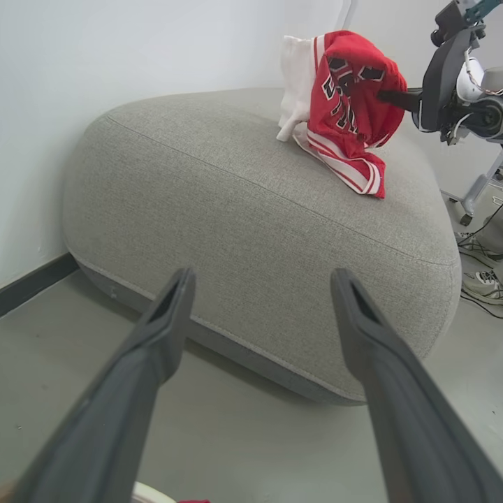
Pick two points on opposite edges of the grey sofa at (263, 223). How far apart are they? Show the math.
Physical size ≈ 54.7 cm
Edges: (83, 133), (453, 318)
Apparent size = √((453 - 83)² + (318 - 133)²) = 414 px
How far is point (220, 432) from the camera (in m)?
0.50
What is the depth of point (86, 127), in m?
0.50
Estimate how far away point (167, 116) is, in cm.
45.8
